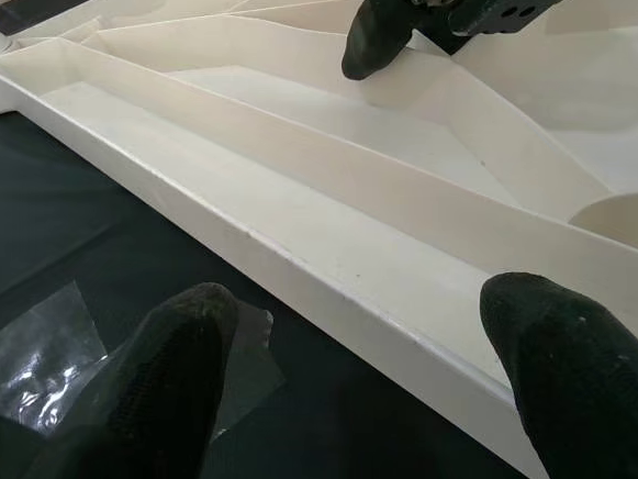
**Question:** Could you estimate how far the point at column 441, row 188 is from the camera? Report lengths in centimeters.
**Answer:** 16.0 centimetres.

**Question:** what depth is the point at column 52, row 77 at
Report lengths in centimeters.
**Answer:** 36.4 centimetres.

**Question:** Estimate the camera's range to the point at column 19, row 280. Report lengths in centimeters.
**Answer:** 24.5 centimetres.

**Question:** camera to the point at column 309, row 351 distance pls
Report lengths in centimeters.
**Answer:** 17.0 centimetres.

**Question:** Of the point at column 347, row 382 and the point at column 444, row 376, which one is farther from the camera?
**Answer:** The point at column 347, row 382.

